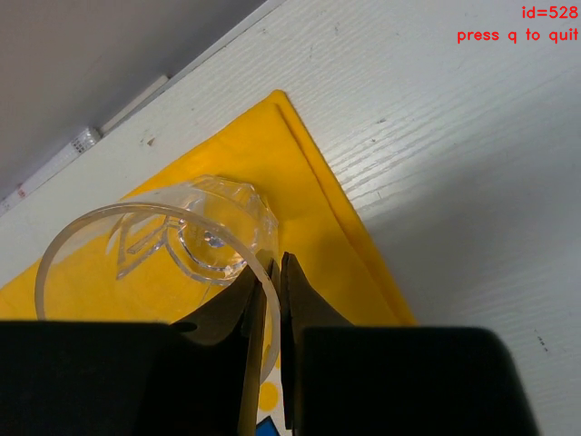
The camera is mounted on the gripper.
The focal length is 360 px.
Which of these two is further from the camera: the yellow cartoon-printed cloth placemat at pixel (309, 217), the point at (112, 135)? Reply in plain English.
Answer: My answer is the point at (112, 135).
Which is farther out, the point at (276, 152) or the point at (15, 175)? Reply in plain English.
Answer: The point at (15, 175) lies farther out.
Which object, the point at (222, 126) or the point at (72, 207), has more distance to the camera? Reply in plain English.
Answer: The point at (72, 207), by depth.
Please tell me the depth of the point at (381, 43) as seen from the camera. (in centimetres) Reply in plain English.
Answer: 17.5 cm or so.
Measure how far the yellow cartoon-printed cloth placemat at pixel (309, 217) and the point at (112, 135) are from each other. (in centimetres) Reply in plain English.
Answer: Around 14.8 cm.
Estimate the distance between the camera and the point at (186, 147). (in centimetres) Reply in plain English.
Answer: I'd estimate 21.7 cm.
